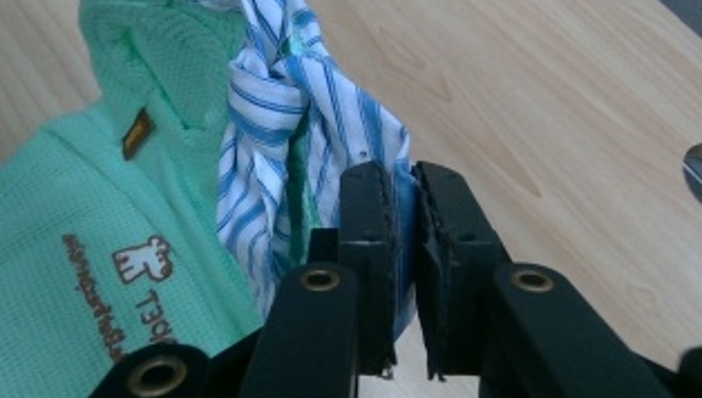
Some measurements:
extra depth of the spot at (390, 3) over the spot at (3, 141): 62mm
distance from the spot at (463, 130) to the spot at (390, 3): 94mm
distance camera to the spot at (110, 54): 165mm
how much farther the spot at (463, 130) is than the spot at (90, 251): 53mm
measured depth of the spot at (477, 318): 75mm
